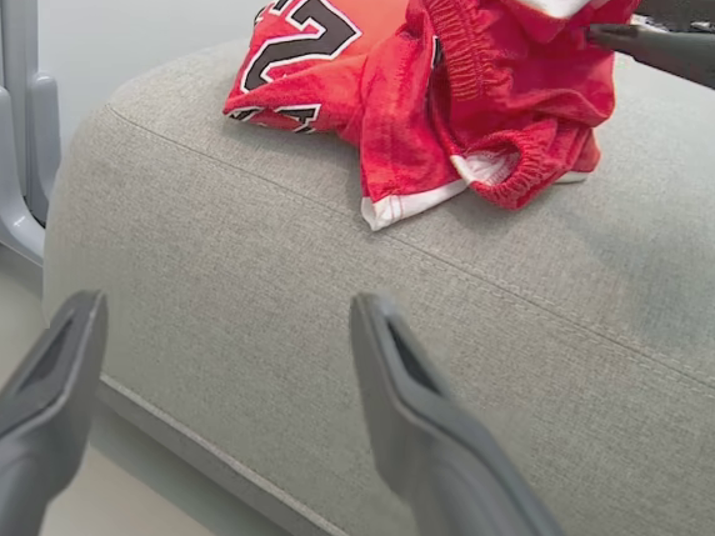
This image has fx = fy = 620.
I want to know how far the jersey @ (304,36) is from point (483,99). [mm] A rough figure will do. Format: JSON
=> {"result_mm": 116}
How far is point (278,94) away from point (460,100) in mm? A rough figure will do. Format: JSON
=> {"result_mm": 105}
At what distance from the camera does point (291,449) appear in mm? A rough figure will do. Format: JSON
=> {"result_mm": 418}
Camera distance of the jersey @ (304,36) in mm? A rough figure will do. Format: JSON
=> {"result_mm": 389}
